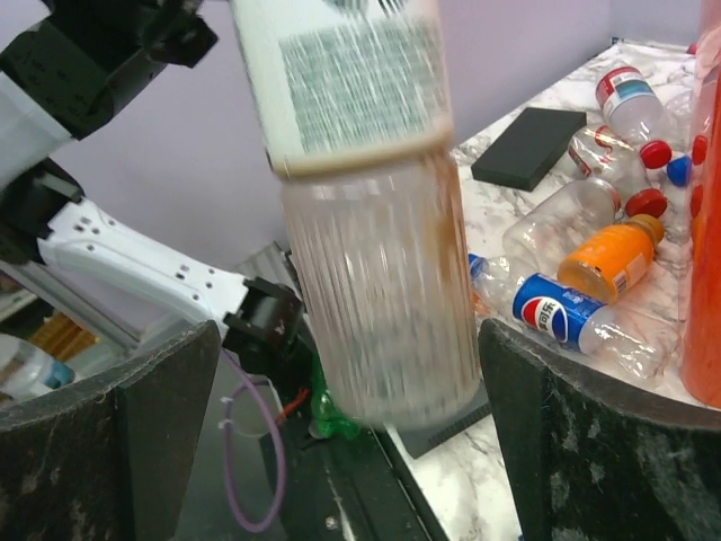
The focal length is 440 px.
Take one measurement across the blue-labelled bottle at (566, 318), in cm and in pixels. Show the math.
Real size ≈ 5.2 cm
Edge pixels: (557, 340), (578, 291)
Apparent size = √((578 − 557)² + (340 − 291)²) = 53 px
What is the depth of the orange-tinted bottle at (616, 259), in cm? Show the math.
Real size ≈ 6.2 cm
Edge pixels: (595, 234), (636, 282)
Apparent size = √((636 − 595)² + (282 − 234)²) = 63 px
Depth = focal length × real size ÷ apparent size = 440 × 6.2 ÷ 63 = 43.3 cm
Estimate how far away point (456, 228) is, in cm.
11.8
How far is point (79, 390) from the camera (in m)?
0.091
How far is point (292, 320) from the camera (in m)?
0.480
